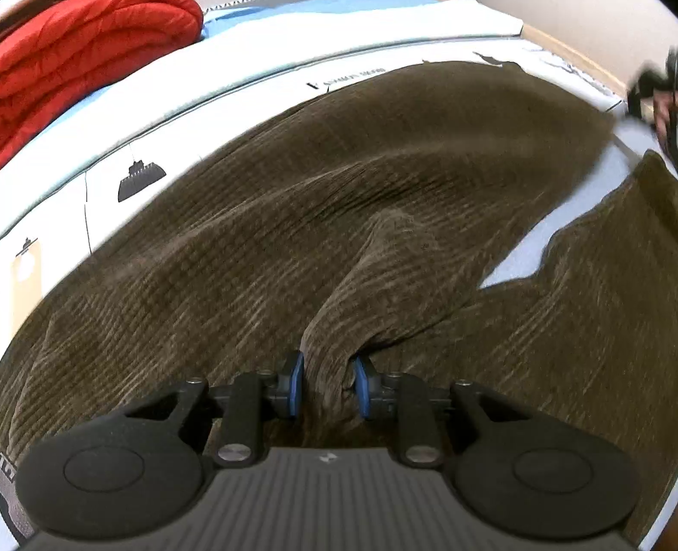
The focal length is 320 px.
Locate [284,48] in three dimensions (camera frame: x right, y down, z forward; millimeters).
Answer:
(-88, -374, 430)

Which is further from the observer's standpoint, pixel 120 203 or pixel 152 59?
pixel 152 59

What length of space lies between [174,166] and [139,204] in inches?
2.07

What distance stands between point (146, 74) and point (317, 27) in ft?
1.11

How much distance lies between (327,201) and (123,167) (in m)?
0.27

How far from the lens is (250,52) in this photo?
429mm

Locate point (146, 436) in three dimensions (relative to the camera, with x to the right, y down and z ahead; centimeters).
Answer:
(-4.4, 3.7, 5.8)

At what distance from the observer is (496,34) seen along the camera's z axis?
561mm

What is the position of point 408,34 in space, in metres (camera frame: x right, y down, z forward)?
(0.137, -0.465, 0.483)

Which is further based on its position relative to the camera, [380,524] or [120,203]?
[120,203]

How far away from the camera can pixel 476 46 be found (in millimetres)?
484

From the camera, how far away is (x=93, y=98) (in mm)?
395

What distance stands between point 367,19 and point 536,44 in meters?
0.48

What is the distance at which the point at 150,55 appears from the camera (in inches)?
17.24

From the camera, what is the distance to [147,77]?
40.6 centimetres

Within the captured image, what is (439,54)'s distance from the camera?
431 millimetres

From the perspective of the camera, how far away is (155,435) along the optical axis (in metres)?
0.06

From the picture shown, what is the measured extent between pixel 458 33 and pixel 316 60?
38.1 centimetres

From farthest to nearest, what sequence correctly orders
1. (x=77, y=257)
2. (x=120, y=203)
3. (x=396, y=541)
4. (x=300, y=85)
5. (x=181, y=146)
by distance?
1. (x=300, y=85)
2. (x=181, y=146)
3. (x=120, y=203)
4. (x=77, y=257)
5. (x=396, y=541)

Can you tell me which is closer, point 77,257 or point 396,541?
point 396,541

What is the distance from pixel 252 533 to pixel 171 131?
388mm

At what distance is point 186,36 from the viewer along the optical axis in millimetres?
458

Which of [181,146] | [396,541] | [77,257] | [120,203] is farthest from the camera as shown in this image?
[181,146]
